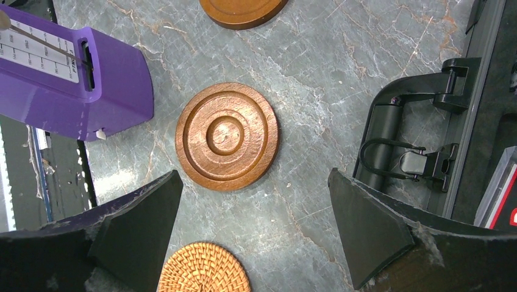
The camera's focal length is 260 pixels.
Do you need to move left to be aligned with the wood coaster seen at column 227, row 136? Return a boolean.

True

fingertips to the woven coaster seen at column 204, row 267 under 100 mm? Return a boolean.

False

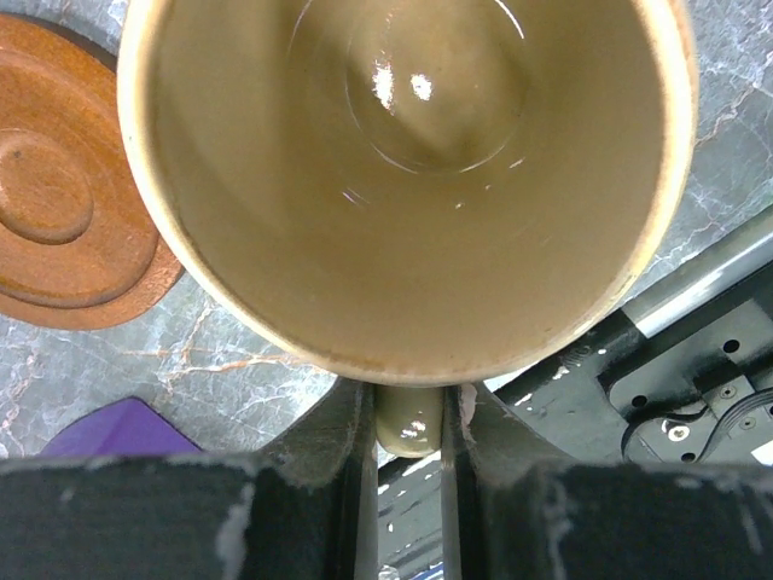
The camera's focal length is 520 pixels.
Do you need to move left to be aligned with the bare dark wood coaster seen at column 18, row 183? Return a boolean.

True

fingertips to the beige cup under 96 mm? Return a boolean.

True

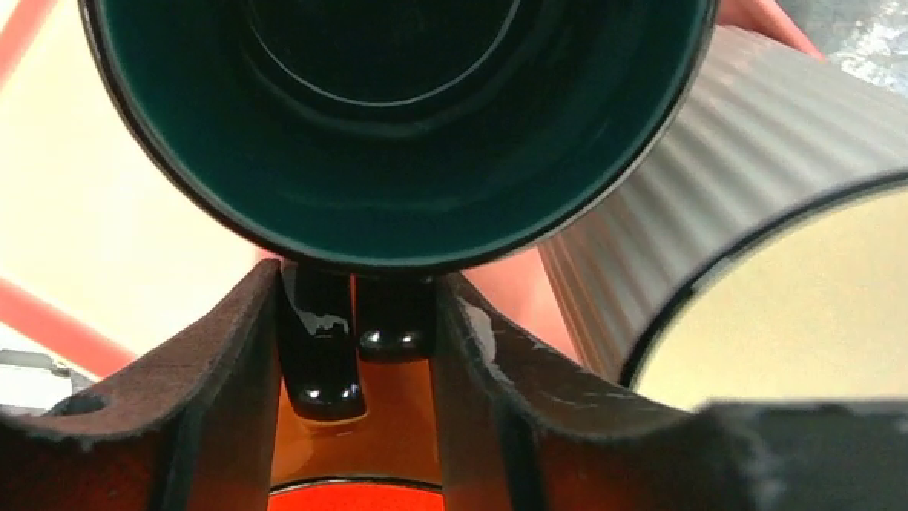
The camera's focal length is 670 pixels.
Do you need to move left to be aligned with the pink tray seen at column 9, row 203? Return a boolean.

True

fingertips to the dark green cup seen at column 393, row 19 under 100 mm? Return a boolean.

True

